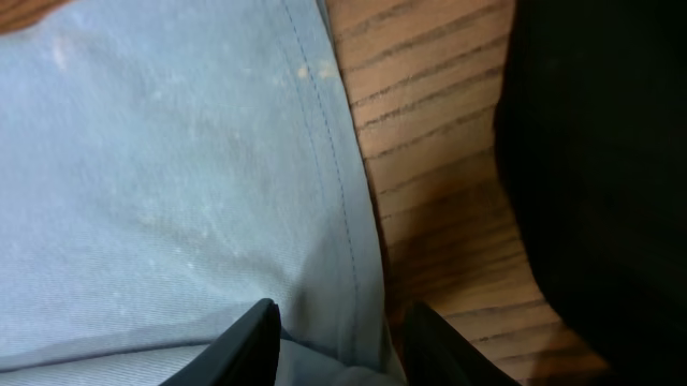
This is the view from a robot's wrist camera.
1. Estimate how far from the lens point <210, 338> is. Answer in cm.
Its depth is about 13 centimeters.
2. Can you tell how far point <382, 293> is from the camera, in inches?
That's 5 inches.
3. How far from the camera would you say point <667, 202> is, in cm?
Estimated at 10 centimeters.
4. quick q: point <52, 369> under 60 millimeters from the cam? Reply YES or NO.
NO
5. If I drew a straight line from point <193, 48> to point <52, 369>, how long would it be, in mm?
They're about 140 millimeters apart.
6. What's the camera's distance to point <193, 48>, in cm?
The depth is 12 centimeters.
